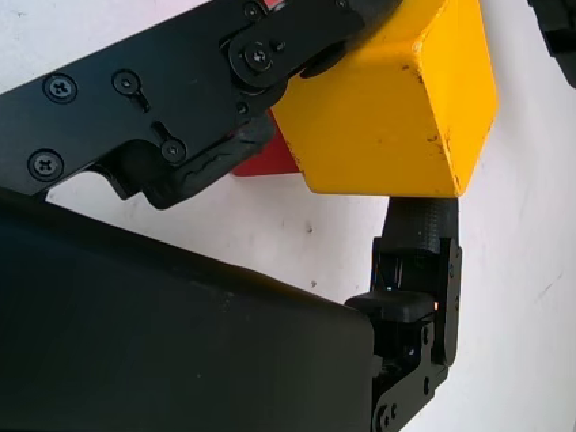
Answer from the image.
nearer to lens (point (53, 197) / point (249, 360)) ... point (249, 360)
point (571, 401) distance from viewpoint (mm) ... 586
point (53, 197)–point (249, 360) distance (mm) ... 109
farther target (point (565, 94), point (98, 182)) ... point (565, 94)
